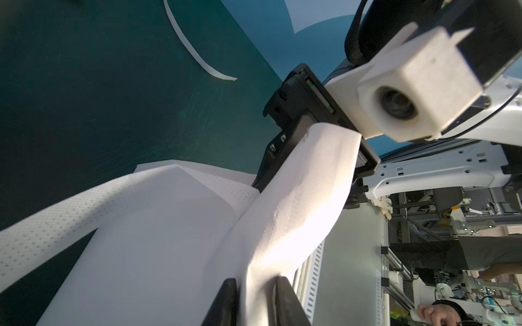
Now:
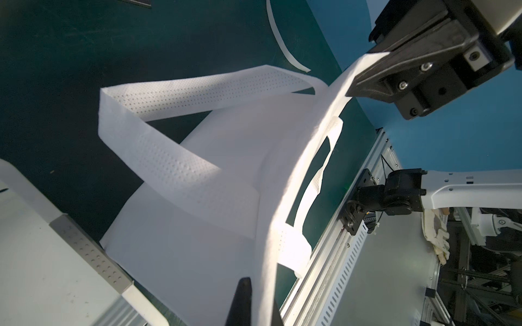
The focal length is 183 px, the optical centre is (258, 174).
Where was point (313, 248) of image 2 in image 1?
hidden
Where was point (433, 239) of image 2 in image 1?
[379, 202]
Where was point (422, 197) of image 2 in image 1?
[365, 193]
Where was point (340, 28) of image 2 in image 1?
[260, 22]
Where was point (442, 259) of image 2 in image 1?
[388, 216]
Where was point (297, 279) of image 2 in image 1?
hidden
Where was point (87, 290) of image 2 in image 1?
out of view
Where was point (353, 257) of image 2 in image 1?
[318, 255]
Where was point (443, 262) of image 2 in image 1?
[389, 218]
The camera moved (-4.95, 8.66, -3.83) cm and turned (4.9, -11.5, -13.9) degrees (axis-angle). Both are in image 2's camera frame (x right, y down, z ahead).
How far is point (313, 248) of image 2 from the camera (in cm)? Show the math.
Same point in image 1: hidden, so can't triangulate
Depth by eye ~ 40.2 cm
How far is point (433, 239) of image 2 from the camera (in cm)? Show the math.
Same point in image 1: (379, 202)
Lens distortion: small, but non-square pixels can throw off triangulation
Depth by eye ~ 70.4 cm
